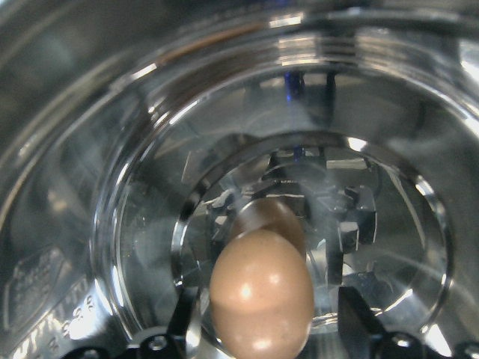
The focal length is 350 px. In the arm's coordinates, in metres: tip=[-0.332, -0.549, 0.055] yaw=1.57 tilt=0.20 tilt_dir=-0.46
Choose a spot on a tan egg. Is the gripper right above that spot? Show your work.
Tan egg: at (260, 295)
Spot straight below the gripper: (268, 280)
Error right in the picture ≈ -0.002 m
Error up in the picture ≈ 0.028 m (as if seen from straight overhead; perspective puts the point's pixel below the landing spot)
Picture right, in the arm's axes = (cos(yaw), sin(yaw)) = (cos(1.57), sin(1.57)) = (0.001, 1.000)
Picture up, in the arm's axes = (-sin(yaw), cos(yaw)) = (-1.000, 0.001)
Move = error right · picture right + error up · picture up = -0.002 · (0.001, 1.000) + 0.028 · (-1.000, 0.001) = (-0.028, -0.002) m
New position = tip + move = (-0.332, -0.549) + (-0.028, -0.002) = (-0.360, -0.551) m
Distance to move = √((-0.028)² + (-0.002)²) = 0.028 m
Lined up (within 0.02 m)? 0.028 ≥ 0.02, so no
